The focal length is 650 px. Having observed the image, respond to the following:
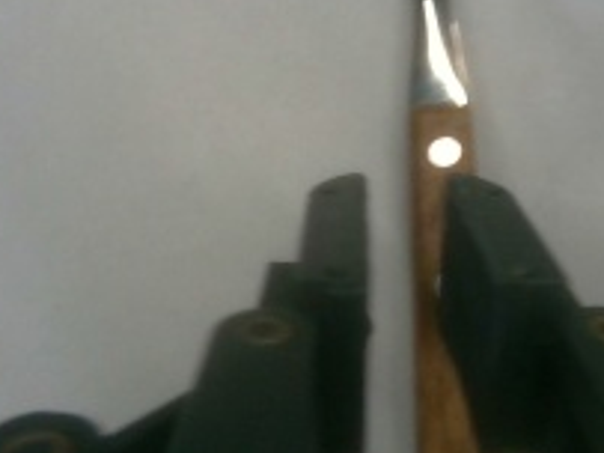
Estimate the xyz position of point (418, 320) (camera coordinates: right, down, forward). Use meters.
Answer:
(0.021, 0.017, 0.119)

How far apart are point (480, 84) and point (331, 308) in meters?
0.089

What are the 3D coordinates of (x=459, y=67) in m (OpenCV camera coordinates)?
(0.037, -0.037, 0.146)

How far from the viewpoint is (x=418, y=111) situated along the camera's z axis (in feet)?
0.426

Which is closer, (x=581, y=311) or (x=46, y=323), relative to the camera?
(x=581, y=311)

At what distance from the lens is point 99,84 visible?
0.156m

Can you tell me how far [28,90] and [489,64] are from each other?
110 millimetres

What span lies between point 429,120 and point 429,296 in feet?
0.110

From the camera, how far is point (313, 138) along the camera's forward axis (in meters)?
0.147

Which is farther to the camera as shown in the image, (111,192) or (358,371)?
(111,192)

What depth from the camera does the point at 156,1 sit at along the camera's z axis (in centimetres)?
15.8

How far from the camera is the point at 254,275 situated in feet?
0.472

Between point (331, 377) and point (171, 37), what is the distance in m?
0.107

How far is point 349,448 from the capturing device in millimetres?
79

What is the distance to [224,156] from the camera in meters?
0.149

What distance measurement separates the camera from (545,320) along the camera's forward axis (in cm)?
7.0

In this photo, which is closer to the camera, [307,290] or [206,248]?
[307,290]

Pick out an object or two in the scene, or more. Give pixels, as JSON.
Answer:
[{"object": "handle", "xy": [435, 198]}]
